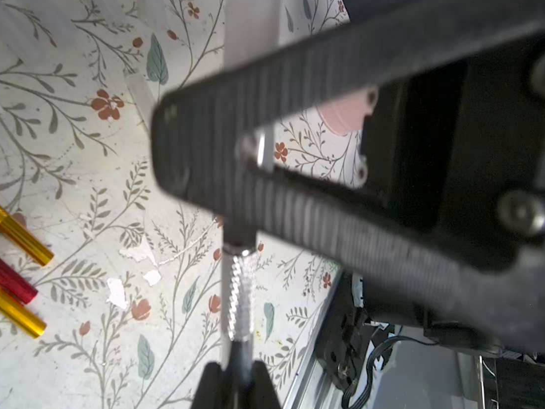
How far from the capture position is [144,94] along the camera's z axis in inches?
8.12

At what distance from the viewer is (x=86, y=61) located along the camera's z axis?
0.179 meters

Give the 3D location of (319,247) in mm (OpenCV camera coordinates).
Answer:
(8, 7, 60)

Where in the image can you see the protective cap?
(250,20)

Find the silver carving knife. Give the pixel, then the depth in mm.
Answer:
(241, 293), 75 mm

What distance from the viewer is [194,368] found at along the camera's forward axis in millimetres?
218

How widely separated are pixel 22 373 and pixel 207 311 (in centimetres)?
11.1

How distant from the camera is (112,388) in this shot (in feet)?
0.576

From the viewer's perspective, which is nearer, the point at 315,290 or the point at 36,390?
the point at 36,390

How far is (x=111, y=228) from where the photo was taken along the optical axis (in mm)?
182

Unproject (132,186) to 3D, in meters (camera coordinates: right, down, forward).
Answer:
(-0.086, -0.011, 0.195)

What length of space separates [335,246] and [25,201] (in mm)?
160

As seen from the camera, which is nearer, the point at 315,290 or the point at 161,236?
the point at 161,236

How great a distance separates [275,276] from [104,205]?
0.156 m

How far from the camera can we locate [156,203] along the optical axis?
0.206m

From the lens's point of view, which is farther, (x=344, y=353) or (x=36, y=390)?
(x=344, y=353)

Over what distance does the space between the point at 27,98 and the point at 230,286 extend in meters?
0.156

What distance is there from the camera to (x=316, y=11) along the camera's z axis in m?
0.391

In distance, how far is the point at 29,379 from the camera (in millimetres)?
146
